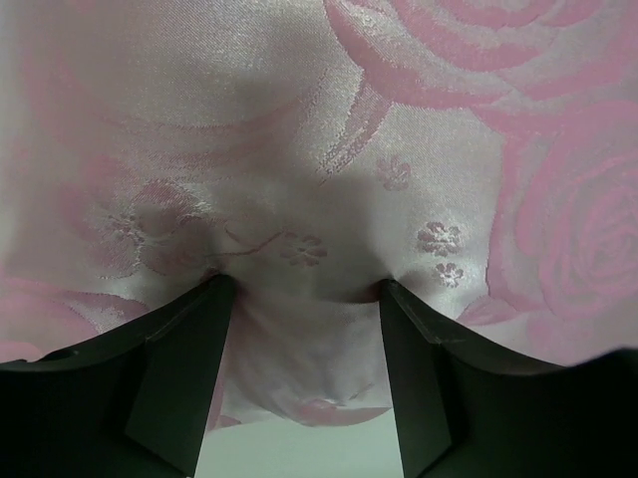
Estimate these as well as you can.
* **foreground pick, the point at [88, 228] vs the point at [496, 294]:** point at [88, 228]
